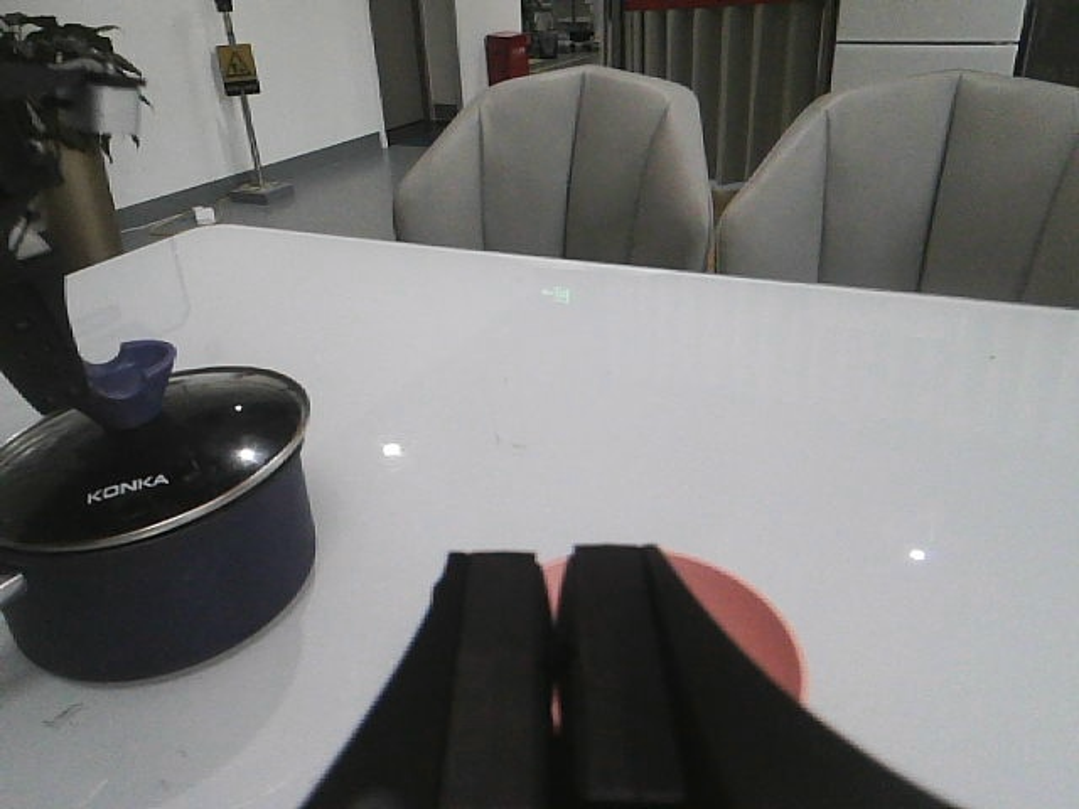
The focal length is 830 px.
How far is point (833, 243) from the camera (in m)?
1.096
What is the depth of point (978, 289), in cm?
103.3
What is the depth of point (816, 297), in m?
0.834
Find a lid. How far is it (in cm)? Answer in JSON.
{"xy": [85, 487], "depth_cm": 40.8}
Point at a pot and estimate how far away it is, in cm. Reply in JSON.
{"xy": [159, 538], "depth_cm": 38.0}
